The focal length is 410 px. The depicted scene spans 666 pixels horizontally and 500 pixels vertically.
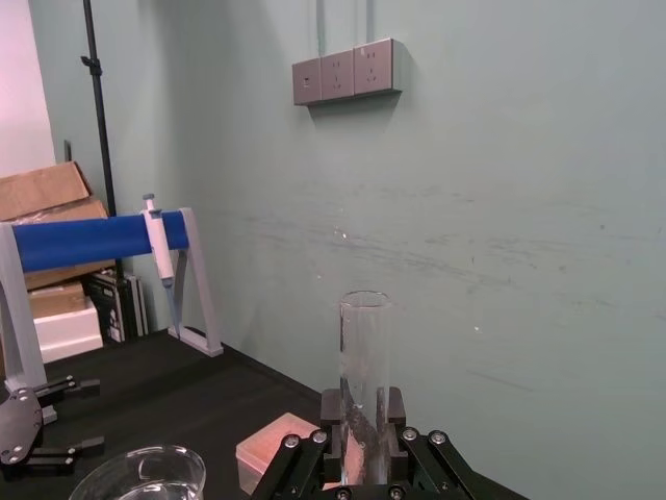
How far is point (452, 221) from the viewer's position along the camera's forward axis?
0.749 m

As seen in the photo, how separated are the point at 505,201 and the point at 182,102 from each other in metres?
1.065

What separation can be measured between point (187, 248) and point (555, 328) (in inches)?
25.84

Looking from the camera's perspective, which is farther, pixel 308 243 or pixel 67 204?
pixel 67 204

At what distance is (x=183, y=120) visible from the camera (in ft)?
4.300

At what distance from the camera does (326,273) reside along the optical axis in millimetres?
993

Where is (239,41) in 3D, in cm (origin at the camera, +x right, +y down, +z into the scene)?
(-25.2, -55.9, 105.6)

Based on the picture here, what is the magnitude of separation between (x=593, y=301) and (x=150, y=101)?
1469 mm

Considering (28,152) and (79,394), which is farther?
(28,152)

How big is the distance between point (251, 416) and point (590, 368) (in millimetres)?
525

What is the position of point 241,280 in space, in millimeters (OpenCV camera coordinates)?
(-289, 73, 1246)

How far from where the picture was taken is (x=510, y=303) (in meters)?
0.703

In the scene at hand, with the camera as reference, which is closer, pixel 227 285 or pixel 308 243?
pixel 308 243

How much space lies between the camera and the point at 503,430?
0.754 m

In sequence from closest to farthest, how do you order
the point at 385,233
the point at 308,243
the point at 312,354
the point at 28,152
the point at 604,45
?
the point at 604,45, the point at 385,233, the point at 308,243, the point at 312,354, the point at 28,152

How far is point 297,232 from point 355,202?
0.208 metres

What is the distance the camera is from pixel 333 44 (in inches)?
33.82

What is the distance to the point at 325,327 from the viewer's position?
1031 mm

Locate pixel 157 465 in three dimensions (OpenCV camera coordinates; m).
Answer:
(-0.152, 0.177, 0.345)

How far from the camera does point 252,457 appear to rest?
43.3 cm

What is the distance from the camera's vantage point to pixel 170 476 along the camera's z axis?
1.129 ft

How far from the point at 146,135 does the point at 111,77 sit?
0.348 metres

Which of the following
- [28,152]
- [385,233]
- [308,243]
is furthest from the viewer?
[28,152]
